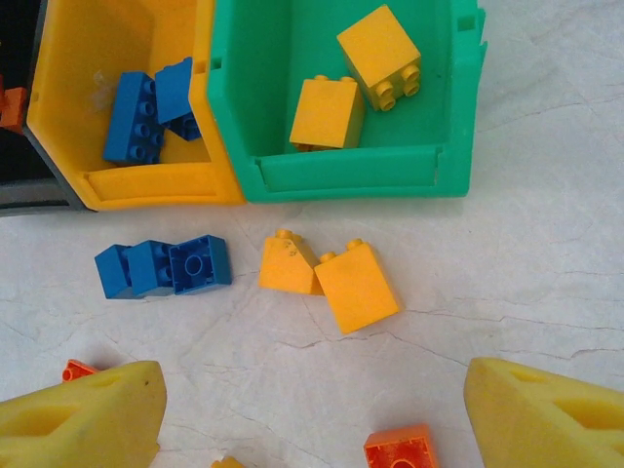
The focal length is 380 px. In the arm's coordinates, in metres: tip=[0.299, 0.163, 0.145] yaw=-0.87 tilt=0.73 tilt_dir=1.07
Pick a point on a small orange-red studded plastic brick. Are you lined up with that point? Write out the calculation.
Small orange-red studded plastic brick: at (406, 448)
Where the gripper would land if it went straight down: (385, 343)
Gap right in the image ~ 0.010 m
Gap up in the image ~ -0.049 m
Image right, in the arm's axes = (cos(yaw), sin(yaw)) = (cos(-0.87), sin(-0.87)) = (0.645, -0.764)
Image up, in the arm's axes = (-sin(yaw), cos(yaw)) = (0.764, 0.645)
Move = gap right * image right + gap up * image up = 0.010 * (0.645, -0.764) + (-0.049) * (0.764, 0.645) = (-0.031, -0.039) m
Target = tip + move = (0.299, 0.163) + (-0.031, -0.039) = (0.268, 0.124) m
Distance to move = sqrt((-0.031)**2 + (-0.039)**2) = 0.050 m
Lined up (within 0.02 m)? 0.050 >= 0.02, so no
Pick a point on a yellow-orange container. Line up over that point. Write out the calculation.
Yellow-orange container: at (96, 39)
Where the gripper would land if it went straight down: (385, 343)
Gap right in the image ~ -0.172 m
Gap up in the image ~ 0.198 m
Image right, in the arm's axes = (cos(yaw), sin(yaw)) = (cos(-0.87), sin(-0.87)) = (0.645, -0.764)
Image up, in the arm's axes = (-sin(yaw), cos(yaw)) = (0.764, 0.645)
Move = gap right * image right + gap up * image up = -0.172 * (0.645, -0.764) + 0.198 * (0.764, 0.645) = (0.040, 0.259) m
Target = tip + move = (0.299, 0.163) + (0.040, 0.259) = (0.339, 0.422) m
Distance to move = sqrt(0.040**2 + 0.259**2) = 0.262 m
Lined up before moving (within 0.02 m)? 0.262 >= 0.02, so no
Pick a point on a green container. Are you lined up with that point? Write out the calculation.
Green container: at (269, 44)
Where the gripper would land if it went straight down: (385, 343)
Gap right in the image ~ -0.052 m
Gap up in the image ~ 0.175 m
Image right, in the arm's axes = (cos(yaw), sin(yaw)) = (cos(-0.87), sin(-0.87)) = (0.645, -0.764)
Image up, in the arm's axes = (-sin(yaw), cos(yaw)) = (0.764, 0.645)
Move = gap right * image right + gap up * image up = -0.052 * (0.645, -0.764) + 0.175 * (0.764, 0.645) = (0.100, 0.153) m
Target = tip + move = (0.299, 0.163) + (0.100, 0.153) = (0.399, 0.316) m
Distance to move = sqrt(0.100**2 + 0.153**2) = 0.183 m
Lined up (within 0.02 m)? 0.183 >= 0.02, so no
